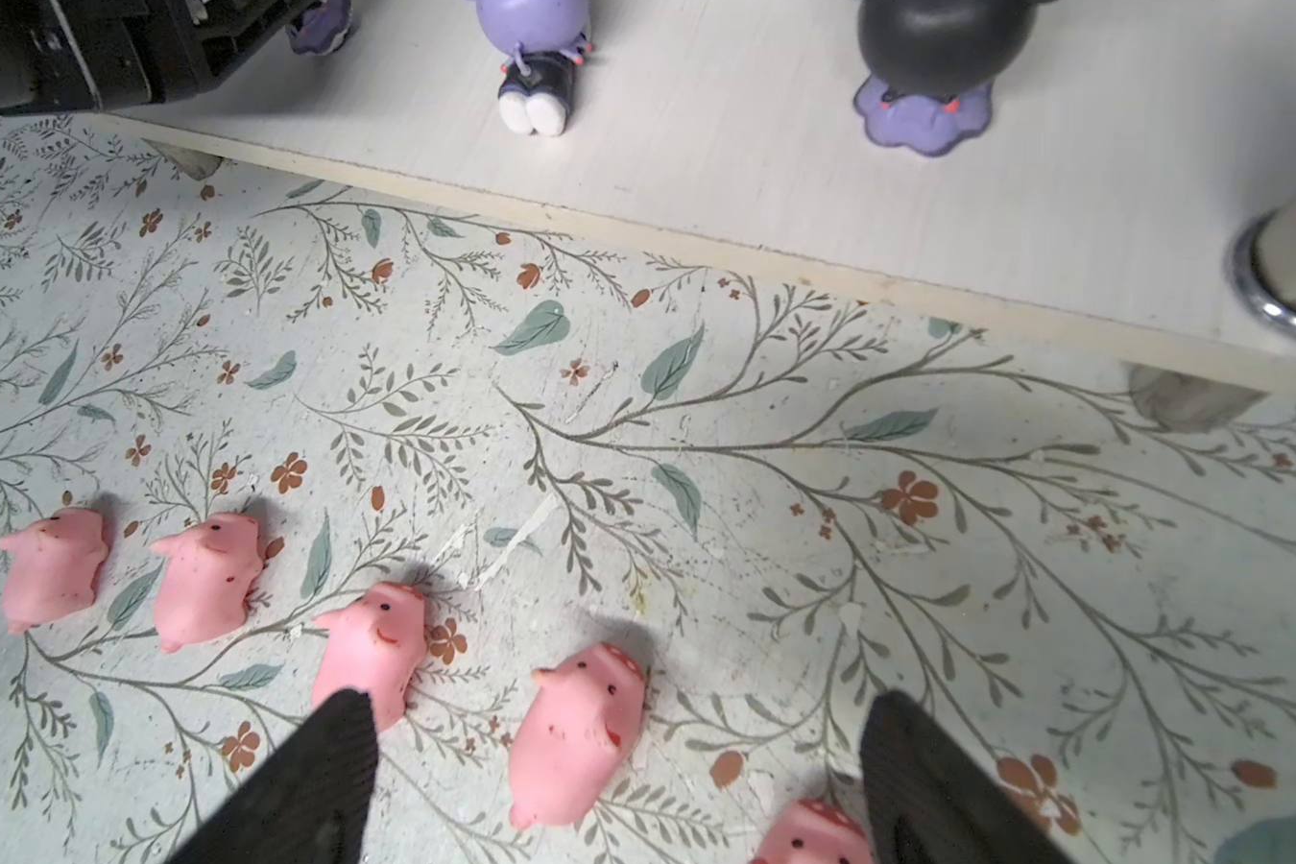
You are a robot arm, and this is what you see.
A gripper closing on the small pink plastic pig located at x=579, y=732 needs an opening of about 3.3 centimeters.
